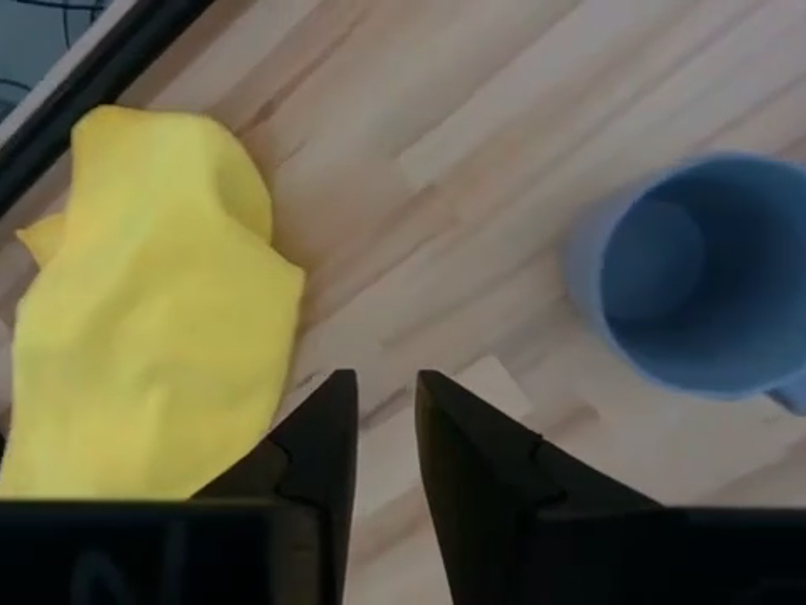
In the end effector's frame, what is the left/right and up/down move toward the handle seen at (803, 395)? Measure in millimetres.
Move the gripper 168 mm to the right and 48 mm down.
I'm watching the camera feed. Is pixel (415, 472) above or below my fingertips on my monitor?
In the image, pixel (415, 472) is below the fingertips.
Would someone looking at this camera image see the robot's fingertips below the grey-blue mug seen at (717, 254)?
Yes.
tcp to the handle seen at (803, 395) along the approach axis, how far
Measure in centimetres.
8.8 cm.
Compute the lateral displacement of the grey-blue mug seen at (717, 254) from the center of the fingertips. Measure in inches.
Probably 6.8 in to the right.
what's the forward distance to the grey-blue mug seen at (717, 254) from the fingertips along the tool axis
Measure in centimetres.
Still 16.1 cm.
